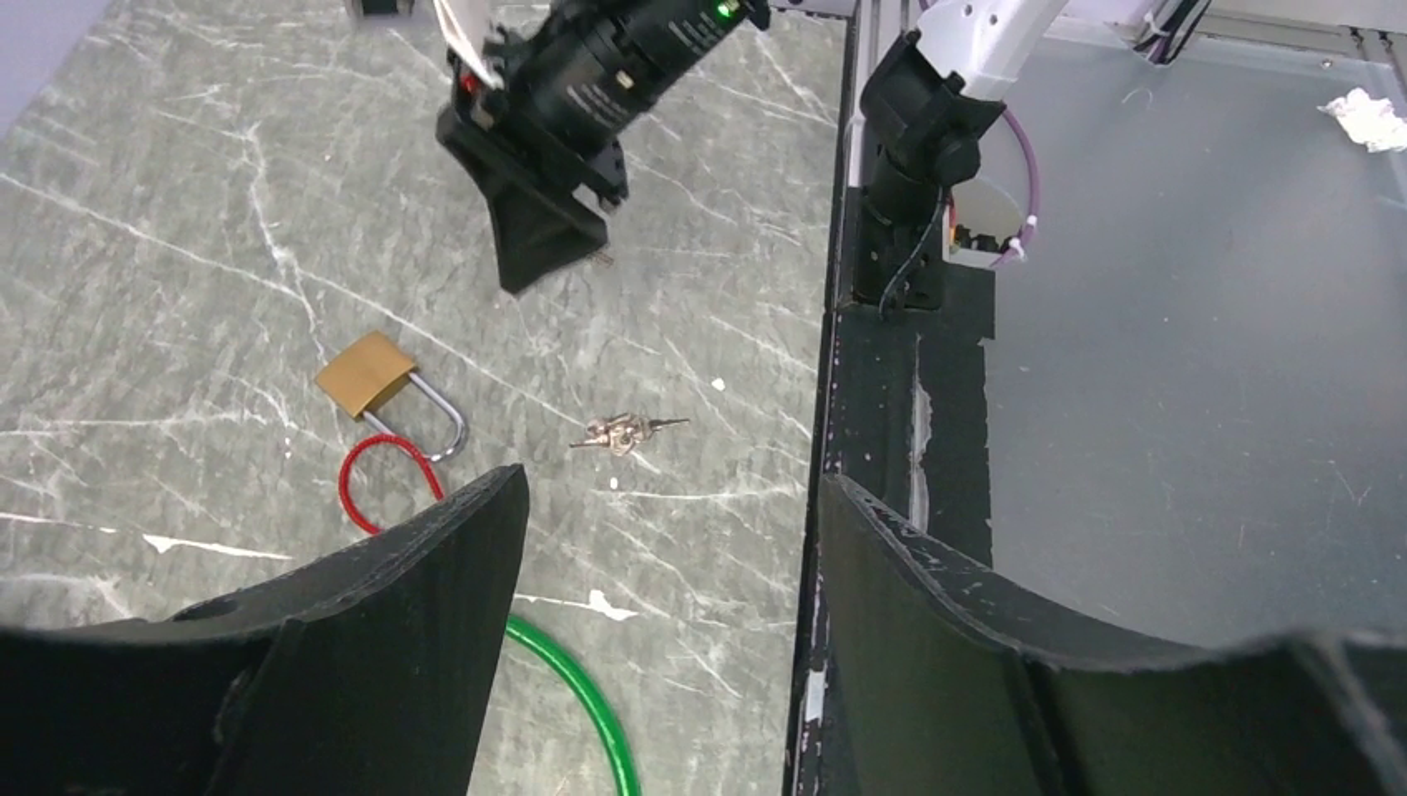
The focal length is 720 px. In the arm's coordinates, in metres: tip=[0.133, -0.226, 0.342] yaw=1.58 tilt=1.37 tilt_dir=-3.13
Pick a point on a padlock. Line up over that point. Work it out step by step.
Padlock: at (369, 372)
Spot straight below the gripper: (678, 678)
Gap right in the picture ≈ -0.225 m
Gap up in the picture ≈ 0.196 m
Picture right, in the arm's axes = (cos(yaw), sin(yaw)) = (cos(1.58), sin(1.58)) = (-0.009, 1.000)
Picture up, in the arm's axes = (-sin(yaw), cos(yaw)) = (-1.000, -0.009)
Move = gap right · picture right + gap up · picture up = -0.225 · (-0.009, 1.000) + 0.196 · (-1.000, -0.009) = (-0.194, -0.227) m
New position = tip + move = (0.133, -0.226) + (-0.194, -0.227) = (-0.061, -0.453) m
Distance to move = √((-0.194)² + (-0.227)²) = 0.299 m
Lined up already (within 0.02 m)? 0.299 ≥ 0.02, so no
